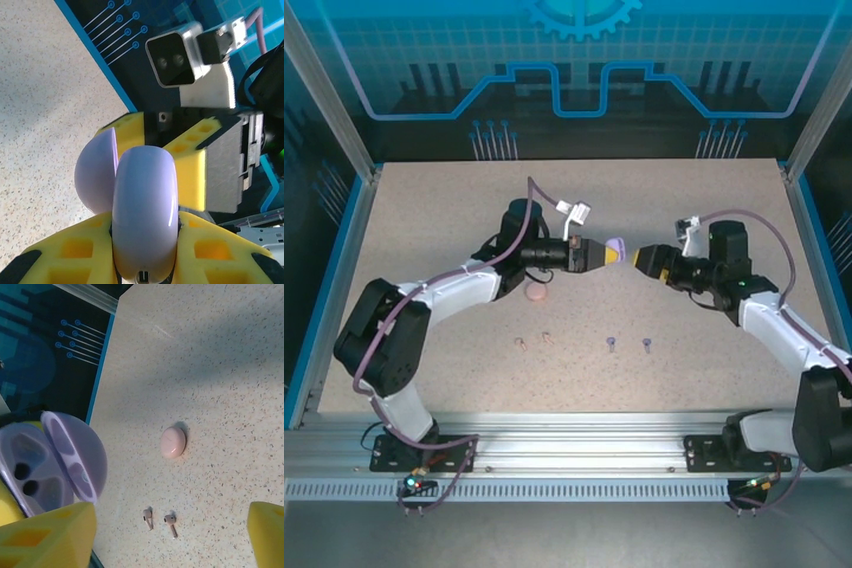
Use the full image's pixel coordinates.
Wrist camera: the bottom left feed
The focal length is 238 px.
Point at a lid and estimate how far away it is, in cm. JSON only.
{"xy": [79, 459], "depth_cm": 10.6}
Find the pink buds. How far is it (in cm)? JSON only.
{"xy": [171, 522], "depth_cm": 33.3}
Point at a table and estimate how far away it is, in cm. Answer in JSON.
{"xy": [263, 369], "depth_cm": 27.5}
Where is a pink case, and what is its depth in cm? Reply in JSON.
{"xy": [174, 443], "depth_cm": 34.9}
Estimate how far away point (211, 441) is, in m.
0.316
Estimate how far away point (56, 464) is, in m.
0.112
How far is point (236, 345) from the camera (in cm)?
31.6
